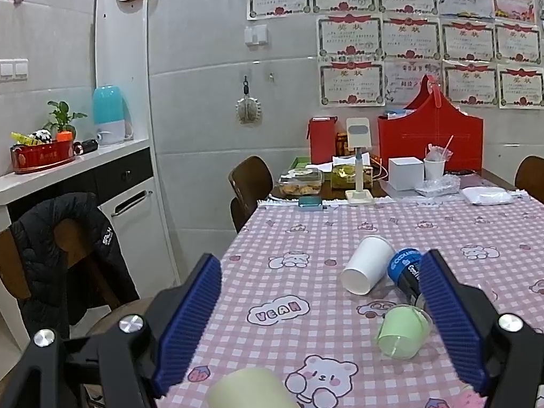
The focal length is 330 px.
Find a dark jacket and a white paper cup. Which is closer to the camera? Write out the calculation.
Dark jacket: at (63, 297), depth ~ 67.4 cm
White paper cup: at (364, 270), depth ~ 49.0 cm
Compare the depths: 49.0 < 67.4
Closer to the camera: white paper cup
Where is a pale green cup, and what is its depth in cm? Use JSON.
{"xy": [403, 333], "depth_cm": 34.1}
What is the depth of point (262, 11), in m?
1.318
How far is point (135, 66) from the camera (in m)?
1.381
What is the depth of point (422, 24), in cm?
128.8
